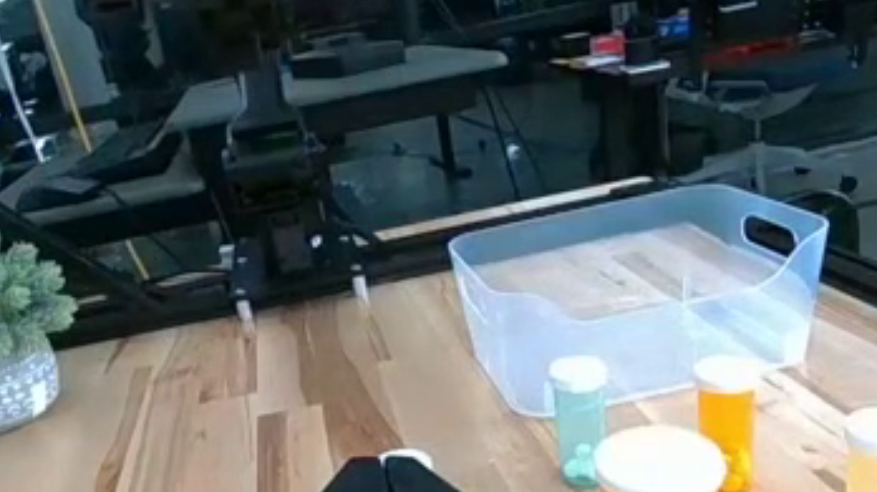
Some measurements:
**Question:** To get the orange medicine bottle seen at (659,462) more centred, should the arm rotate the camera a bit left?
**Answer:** no

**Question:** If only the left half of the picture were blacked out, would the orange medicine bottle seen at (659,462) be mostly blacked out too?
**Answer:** no

